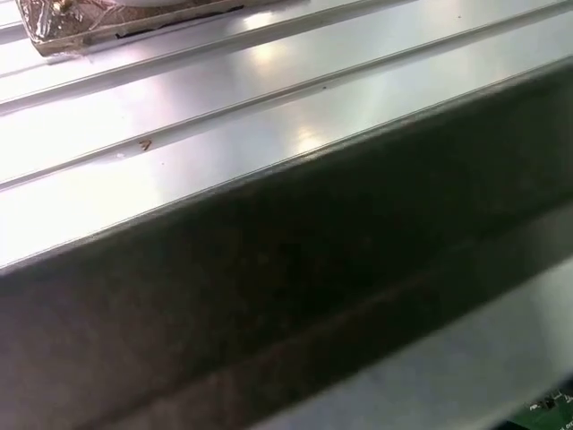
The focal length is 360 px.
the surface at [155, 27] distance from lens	8 inches
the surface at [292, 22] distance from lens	8 inches
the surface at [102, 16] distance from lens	7 inches
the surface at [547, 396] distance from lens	7 inches
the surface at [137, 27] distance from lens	8 inches
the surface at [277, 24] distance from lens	8 inches
